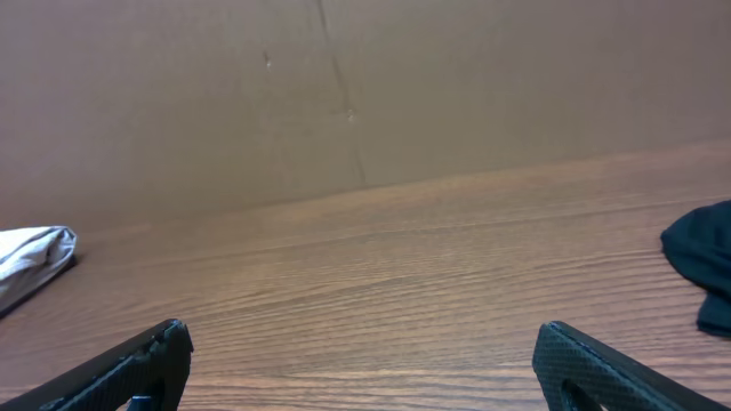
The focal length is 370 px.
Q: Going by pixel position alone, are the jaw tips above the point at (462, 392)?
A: Yes.
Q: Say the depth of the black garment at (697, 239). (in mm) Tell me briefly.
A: Depth: 344 millimetres.
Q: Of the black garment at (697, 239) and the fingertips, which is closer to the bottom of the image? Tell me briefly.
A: The fingertips are closer to the bottom edge than the black garment at (697, 239).
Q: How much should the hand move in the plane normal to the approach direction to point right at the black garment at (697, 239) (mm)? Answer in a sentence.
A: Move 313 millimetres to the right and 102 millimetres down.
